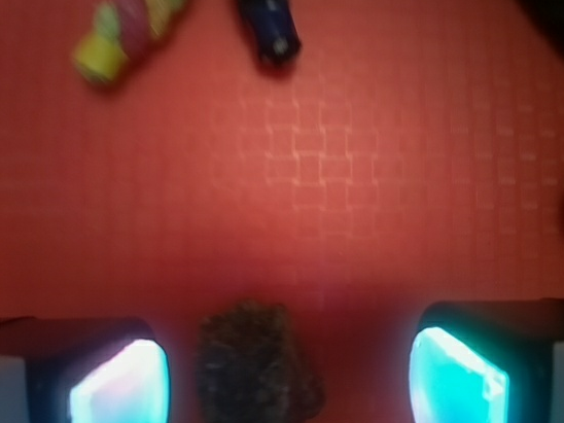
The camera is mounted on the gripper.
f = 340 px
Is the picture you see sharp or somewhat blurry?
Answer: Somewhat blurry
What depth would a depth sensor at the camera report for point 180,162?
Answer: About 10.2 centimeters
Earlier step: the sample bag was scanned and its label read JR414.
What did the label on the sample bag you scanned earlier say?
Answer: The label on the sample bag read JR414.
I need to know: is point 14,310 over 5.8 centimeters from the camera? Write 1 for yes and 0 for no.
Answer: 1
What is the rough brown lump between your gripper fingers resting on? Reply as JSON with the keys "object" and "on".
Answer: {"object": "rough brown lump", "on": "textured surface"}
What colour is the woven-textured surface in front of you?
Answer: Red
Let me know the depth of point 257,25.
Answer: About 9.3 centimeters
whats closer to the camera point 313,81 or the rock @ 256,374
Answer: The rock @ 256,374
